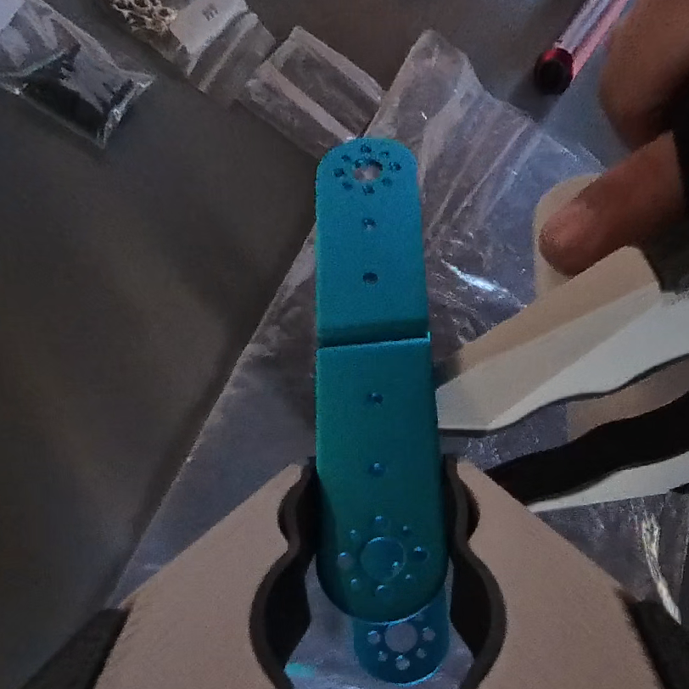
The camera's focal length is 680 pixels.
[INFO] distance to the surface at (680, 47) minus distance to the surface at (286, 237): -7.4 cm.
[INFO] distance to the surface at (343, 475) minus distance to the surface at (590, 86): -27.4 cm.
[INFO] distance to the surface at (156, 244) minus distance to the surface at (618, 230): 6.0 cm.
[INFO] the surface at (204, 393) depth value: 19.3 cm.
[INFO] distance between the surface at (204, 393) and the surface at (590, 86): 30.6 cm.
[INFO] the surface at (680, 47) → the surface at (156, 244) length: 14.1 cm.
